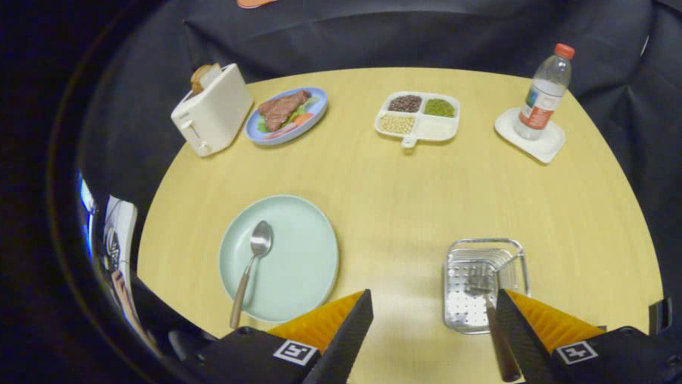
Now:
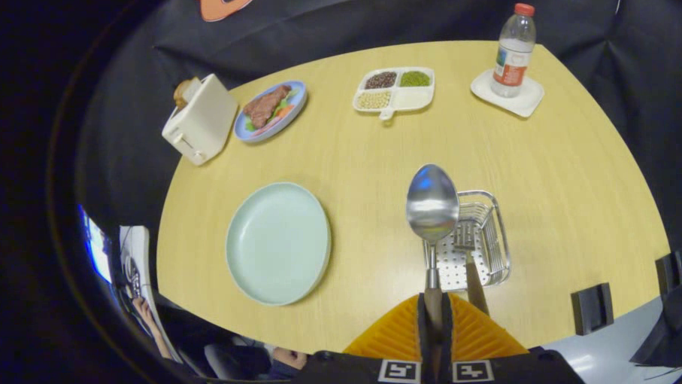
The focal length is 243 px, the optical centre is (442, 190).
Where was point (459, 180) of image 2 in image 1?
[477, 220]
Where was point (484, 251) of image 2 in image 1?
[495, 293]
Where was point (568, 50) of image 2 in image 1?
[587, 92]
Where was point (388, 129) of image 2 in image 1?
[408, 157]
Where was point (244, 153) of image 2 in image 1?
[252, 155]
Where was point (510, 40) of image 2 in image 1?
[543, 81]
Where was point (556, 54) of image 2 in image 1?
[576, 97]
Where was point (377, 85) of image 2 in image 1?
[401, 108]
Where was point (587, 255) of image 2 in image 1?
[588, 301]
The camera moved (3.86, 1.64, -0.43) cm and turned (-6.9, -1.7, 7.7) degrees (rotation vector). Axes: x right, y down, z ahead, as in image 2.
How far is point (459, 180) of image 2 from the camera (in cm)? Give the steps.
Same point in image 1: (477, 220)
Lens distortion: small
Without the rotation = (477, 220) rotated by (6.9, 1.7, -7.7) degrees = (486, 185)
Shift in x = 486 - 459 = 27 px
Pixels from centre = 486 - 442 = 44 px
Depth = (focal length × move right - pixels from centre × move ahead) / shift = (243 × 3.86 - 44 × (-0.43)) / 27 = (937.98 - (-18.92)) / 27 = 956.9 / 27 = 35.4 cm
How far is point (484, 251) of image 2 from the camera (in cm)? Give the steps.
Same point in image 1: (495, 293)
Lens distortion: too large to triangulate
Estimated depth ≈ 29.4 cm
